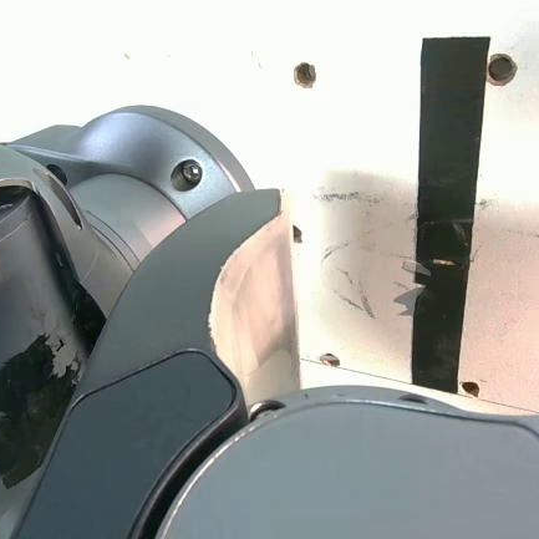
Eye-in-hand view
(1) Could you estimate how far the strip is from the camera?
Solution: 0.181 metres
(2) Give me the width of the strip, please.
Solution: 0.021 metres
